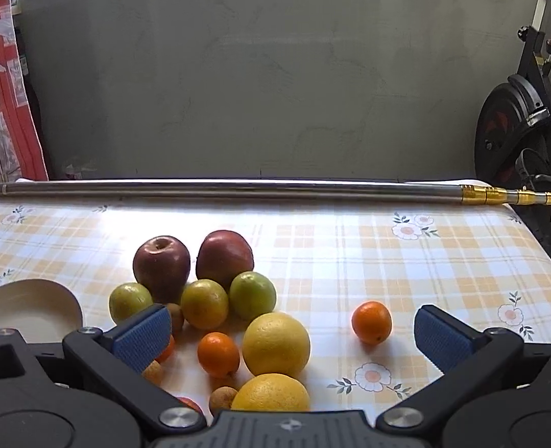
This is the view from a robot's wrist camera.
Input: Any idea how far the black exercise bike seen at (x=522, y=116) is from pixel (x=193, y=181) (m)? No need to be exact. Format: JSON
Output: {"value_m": 1.0}
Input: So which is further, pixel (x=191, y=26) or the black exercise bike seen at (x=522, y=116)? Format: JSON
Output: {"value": "pixel (x=191, y=26)"}
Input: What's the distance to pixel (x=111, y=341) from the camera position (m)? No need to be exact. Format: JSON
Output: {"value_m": 0.1}
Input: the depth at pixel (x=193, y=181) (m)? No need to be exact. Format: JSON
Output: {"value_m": 0.6}
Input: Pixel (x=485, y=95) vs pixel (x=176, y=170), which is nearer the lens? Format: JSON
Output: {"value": "pixel (x=485, y=95)"}
